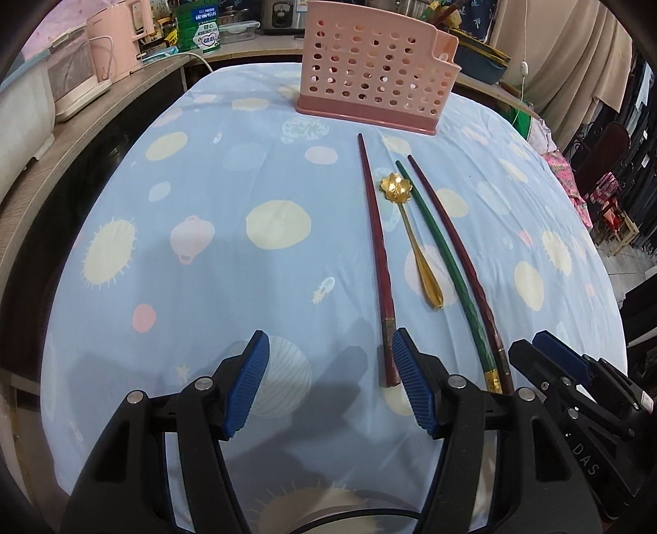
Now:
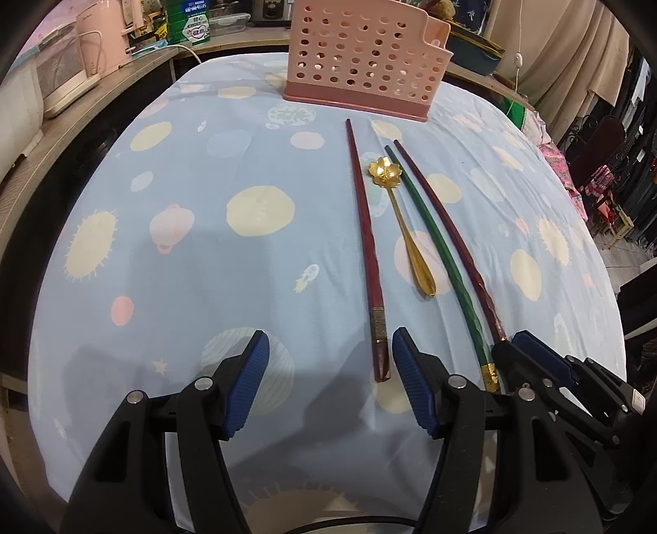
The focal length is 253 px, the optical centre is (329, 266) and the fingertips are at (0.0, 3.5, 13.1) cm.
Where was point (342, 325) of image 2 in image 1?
[356, 335]
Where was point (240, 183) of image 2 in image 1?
[257, 197]
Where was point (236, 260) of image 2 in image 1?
[256, 272]
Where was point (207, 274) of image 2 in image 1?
[228, 285]
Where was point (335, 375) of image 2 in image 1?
[348, 382]
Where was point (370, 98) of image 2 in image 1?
[381, 112]
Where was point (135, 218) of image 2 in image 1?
[154, 228]
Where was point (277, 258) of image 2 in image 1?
[295, 270]
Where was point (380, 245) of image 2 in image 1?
[391, 258]
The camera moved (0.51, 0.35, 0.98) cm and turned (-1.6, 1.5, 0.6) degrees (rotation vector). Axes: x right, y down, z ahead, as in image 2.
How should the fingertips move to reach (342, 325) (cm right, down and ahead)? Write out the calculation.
In image 1: (356, 335)
Lens distortion: small
With the camera's turn undone = (356, 335) rotated by (1.6, -1.5, -0.6) degrees = (350, 327)
Shift in x = 350 - 342 = 8 px, too small to triangulate
Depth by eye ≈ 13.3 cm
Right of the camera = (x - centre x) * depth / focal length = (342 - 329) * 13.3 / 253 = 0.7 cm
Down from the camera = (y - centre y) * depth / focal length = (325 - 266) * 13.3 / 253 = 3.1 cm
From the fingertips = (right, down, depth) - fingertips = (0.7, 3.1, 13.3) - (0.0, 3.5, 13.1) = (0.7, -0.4, 0.2) cm
If I closed now, would that point be between the fingertips? yes
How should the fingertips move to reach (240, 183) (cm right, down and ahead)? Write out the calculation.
In image 1: (257, 197)
Lens distortion: small
With the camera's turn undone = (257, 197) rotated by (1.6, -1.5, -0.6) degrees = (248, 190)
Shift in x = 248 - 240 = 8 px, too small to triangulate
Depth by eye ≈ 17.2 cm
Right of the camera ≈ -6.6 cm
Down from the camera ≈ -6.1 cm
From the fingertips = (right, down, depth) - fingertips = (-6.6, -6.1, 17.2) - (0.0, 3.5, 13.1) = (-6.6, -9.6, 4.1) cm
If I closed now, would that point be between the fingertips? no
